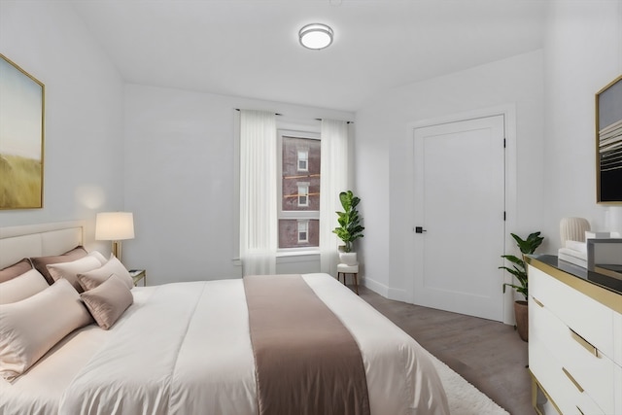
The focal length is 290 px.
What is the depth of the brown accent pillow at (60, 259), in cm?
177.5
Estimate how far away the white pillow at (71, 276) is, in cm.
179.8
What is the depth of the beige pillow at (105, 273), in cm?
195.2
